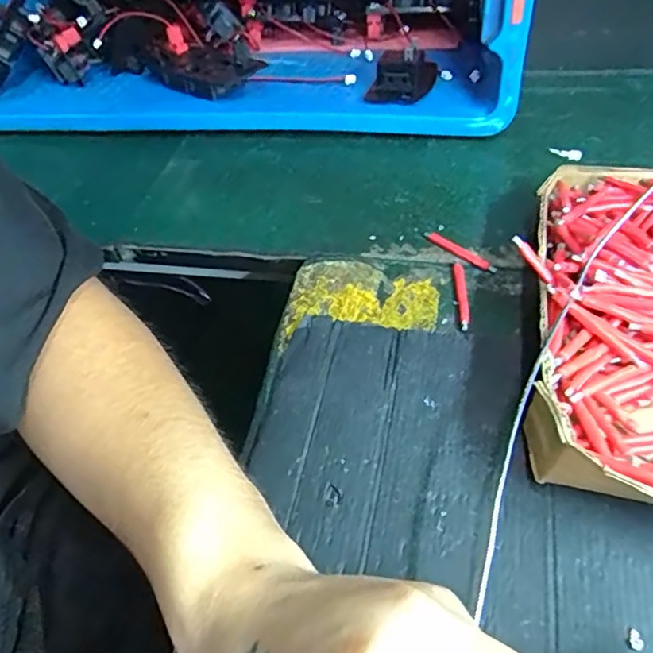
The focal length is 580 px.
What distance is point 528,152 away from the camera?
0.473m

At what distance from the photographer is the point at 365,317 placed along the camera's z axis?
36.0 cm

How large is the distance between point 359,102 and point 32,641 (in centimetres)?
45.7

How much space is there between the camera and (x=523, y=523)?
263 millimetres

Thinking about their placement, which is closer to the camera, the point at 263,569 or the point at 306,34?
the point at 263,569

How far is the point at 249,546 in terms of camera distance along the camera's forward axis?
8.82 inches

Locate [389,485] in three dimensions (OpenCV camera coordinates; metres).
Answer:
(0.031, 0.078, 0.283)

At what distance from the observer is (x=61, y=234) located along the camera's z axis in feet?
1.041

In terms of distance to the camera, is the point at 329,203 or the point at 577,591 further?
the point at 329,203

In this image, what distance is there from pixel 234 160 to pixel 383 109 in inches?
5.31

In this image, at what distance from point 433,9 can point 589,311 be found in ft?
1.425

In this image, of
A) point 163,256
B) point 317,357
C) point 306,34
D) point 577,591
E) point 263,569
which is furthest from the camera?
point 306,34

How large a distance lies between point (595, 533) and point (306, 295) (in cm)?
21.1

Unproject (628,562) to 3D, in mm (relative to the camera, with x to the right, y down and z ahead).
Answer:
(128, 99, 245)

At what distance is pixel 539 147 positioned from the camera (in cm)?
47.2

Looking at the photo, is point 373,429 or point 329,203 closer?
point 373,429

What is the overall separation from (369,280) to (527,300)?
0.326ft

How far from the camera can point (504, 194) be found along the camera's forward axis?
43.3 cm

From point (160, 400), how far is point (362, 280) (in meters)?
0.160

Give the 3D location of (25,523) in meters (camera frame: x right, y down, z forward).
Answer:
(-0.188, 0.123, 0.363)

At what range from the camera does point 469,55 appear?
0.572 m

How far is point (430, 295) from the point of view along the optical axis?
0.368 meters

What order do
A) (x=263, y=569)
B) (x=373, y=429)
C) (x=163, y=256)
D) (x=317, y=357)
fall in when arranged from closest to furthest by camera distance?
(x=263, y=569) → (x=373, y=429) → (x=317, y=357) → (x=163, y=256)
